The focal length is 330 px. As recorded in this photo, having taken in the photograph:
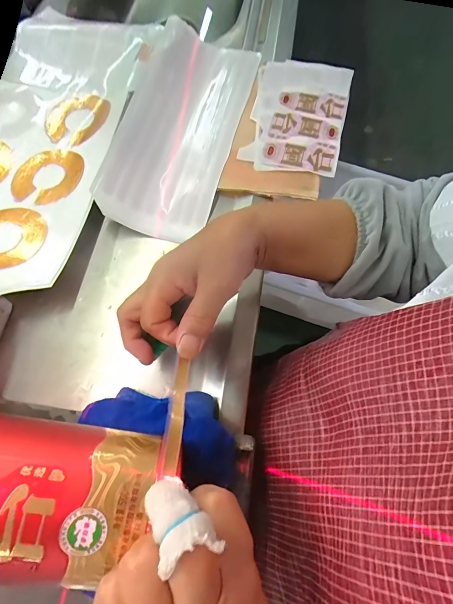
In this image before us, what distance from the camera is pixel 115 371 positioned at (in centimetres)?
32.9

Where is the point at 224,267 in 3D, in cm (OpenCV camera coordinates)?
(-0.1, -2.5, 24.2)

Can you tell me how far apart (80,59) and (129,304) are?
422mm

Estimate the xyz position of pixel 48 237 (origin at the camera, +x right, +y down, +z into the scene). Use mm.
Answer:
(-190, -69, 356)

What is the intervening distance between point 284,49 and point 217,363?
0.468 metres

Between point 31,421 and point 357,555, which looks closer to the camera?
point 357,555

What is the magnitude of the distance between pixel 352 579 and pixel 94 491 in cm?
15.8

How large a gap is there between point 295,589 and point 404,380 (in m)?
0.188

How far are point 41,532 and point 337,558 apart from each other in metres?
0.177

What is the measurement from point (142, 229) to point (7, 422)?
230 mm

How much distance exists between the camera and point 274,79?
46.0 centimetres

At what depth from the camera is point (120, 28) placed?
1.563ft

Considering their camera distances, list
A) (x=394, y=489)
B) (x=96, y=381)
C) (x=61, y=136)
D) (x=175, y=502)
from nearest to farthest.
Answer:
(x=175, y=502), (x=394, y=489), (x=96, y=381), (x=61, y=136)

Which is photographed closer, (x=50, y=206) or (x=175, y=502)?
(x=175, y=502)

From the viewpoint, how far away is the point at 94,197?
36.1 centimetres

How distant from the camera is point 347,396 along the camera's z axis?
248 millimetres

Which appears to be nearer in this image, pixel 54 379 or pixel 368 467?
pixel 368 467

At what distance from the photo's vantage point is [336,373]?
10.26 inches

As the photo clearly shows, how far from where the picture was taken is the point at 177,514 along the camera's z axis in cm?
15.3

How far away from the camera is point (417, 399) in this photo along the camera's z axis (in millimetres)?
198

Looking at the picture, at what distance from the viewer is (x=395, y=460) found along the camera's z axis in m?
0.197

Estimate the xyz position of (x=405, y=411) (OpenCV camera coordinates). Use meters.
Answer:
(0.109, 0.066, 0.203)

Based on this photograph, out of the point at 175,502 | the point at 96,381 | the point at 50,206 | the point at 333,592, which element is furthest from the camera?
the point at 50,206
